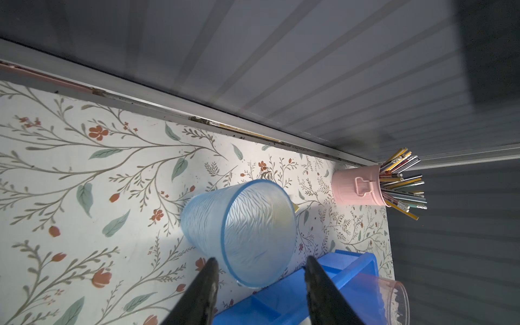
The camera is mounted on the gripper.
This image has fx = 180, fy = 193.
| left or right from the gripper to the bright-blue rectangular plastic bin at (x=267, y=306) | Right. |
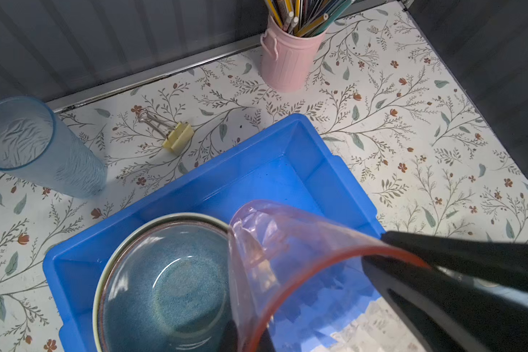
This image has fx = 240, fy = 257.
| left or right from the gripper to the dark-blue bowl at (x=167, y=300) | Left. |
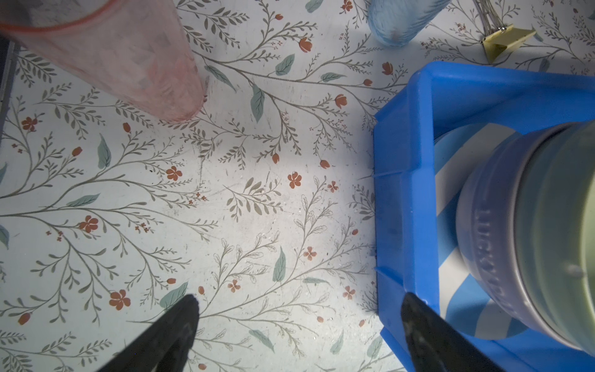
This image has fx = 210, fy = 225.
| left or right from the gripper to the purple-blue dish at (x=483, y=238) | Right. |
